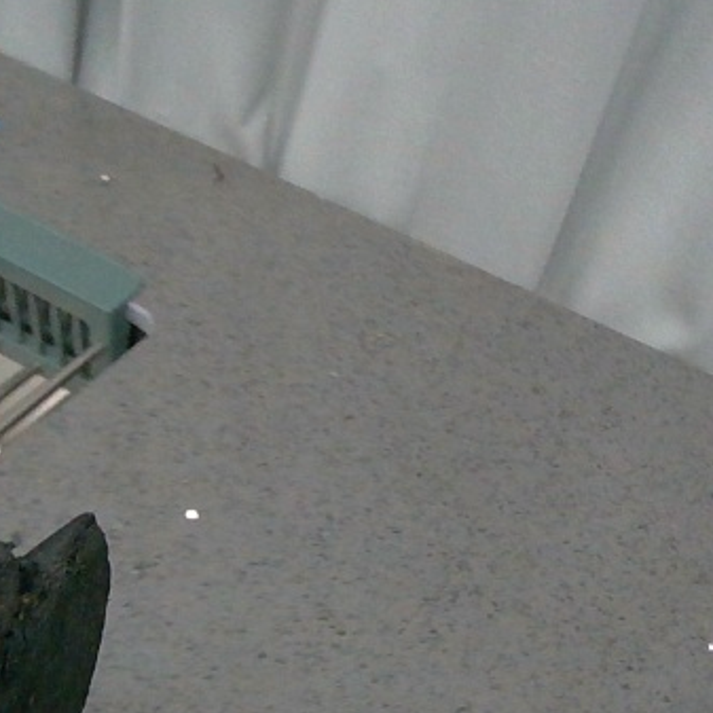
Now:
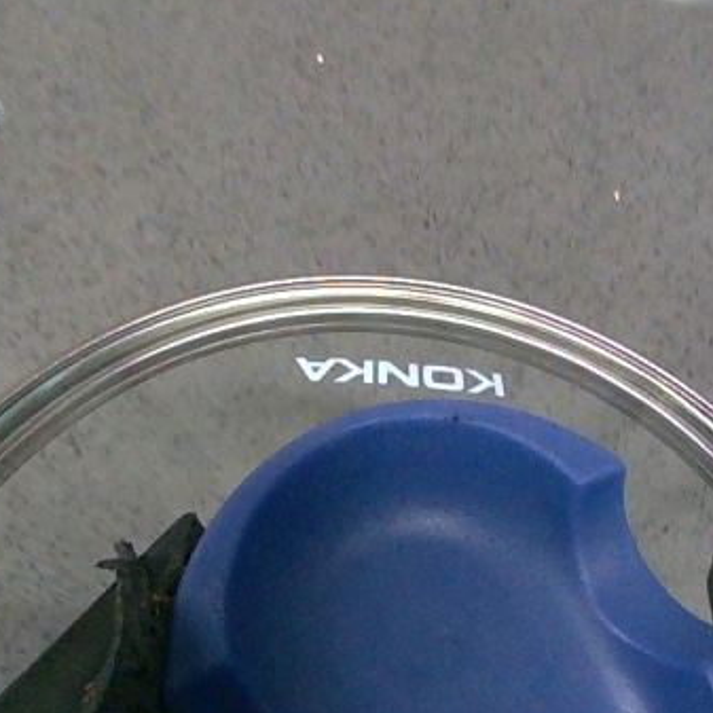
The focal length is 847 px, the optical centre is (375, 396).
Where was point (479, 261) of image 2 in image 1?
[448, 510]
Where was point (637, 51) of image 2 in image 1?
[612, 380]
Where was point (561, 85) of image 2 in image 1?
[547, 394]
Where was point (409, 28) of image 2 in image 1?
[449, 327]
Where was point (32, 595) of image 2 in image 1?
hidden
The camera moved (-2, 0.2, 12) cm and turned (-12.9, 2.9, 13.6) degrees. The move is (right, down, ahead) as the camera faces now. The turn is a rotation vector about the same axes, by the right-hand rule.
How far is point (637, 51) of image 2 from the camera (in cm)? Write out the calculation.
Match in image 1: (612, 380)
Lens distortion: small
Corrected for the turn = (612, 380) rotated by (12.9, -2.9, -13.6) degrees = (541, 136)
Parallax in x = 541 - 637 = -96 px
Pixels from centre = 541 - 375 = 166 px
Depth = (focal length × move right - pixels from centre × move ahead) / parallax = (847 × (-2) - 166 × 12) / (-96) = (-1694 - 1992) / (-96) = -3686 / (-96) = 38.4 cm
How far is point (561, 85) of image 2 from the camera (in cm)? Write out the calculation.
Match in image 1: (547, 394)
Lens distortion: small
Corrected for the turn = (547, 394) rotated by (12.9, -2.9, -13.6) degrees = (479, 166)
Parallax in x = 479 - 561 = -82 px
Pixels from centre = 479 - 375 = 104 px
Depth = (focal length × move right - pixels from centre × move ahead) / parallax = (847 × (-2) - 104 × 12) / (-82) = (-1694 - 1248) / (-82) = -2942 / (-82) = 35.9 cm
